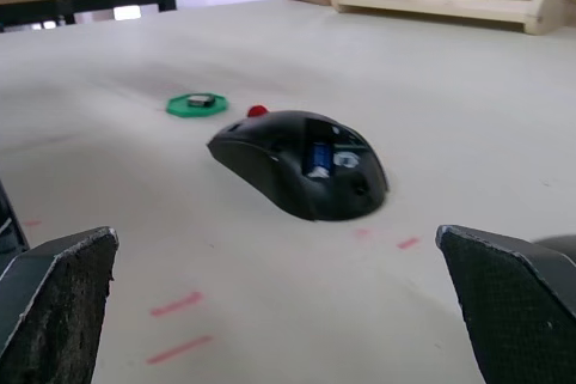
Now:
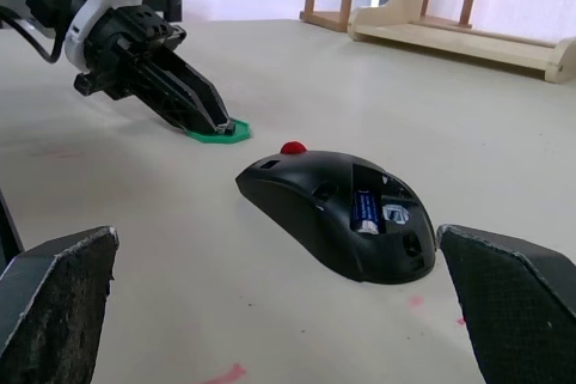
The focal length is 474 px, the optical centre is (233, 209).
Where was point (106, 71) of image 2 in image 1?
moved
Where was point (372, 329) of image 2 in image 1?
[318, 258]
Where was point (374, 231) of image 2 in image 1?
[325, 175]
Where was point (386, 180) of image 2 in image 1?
[338, 130]
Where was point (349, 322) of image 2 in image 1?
[299, 253]
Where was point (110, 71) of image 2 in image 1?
moved
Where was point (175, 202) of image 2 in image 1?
[153, 170]
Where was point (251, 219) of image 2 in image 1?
[221, 179]
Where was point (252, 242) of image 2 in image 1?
[220, 197]
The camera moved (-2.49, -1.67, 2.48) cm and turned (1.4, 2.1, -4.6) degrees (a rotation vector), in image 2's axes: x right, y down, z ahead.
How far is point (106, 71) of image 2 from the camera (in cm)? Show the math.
In image 1: it moved, so can't triangulate
Estimated depth ≈ 31.9 cm
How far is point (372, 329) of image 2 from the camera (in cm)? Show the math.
In image 1: (318, 258)
Lens distortion: small
With the camera's turn undone = (318, 258) rotated by (-1.4, -2.1, 4.6) degrees = (296, 275)
Parallax in x = 296 - 372 = -76 px
Pixels from centre = 296 - 233 = 63 px
Depth = (focal length × move right - pixels from centre × move ahead) / parallax = (474 × (-2.49) - 63 × 2.48) / (-76) = (-1180.26 - 156.24) / (-76) = -1336.5 / (-76) = 17.6 cm
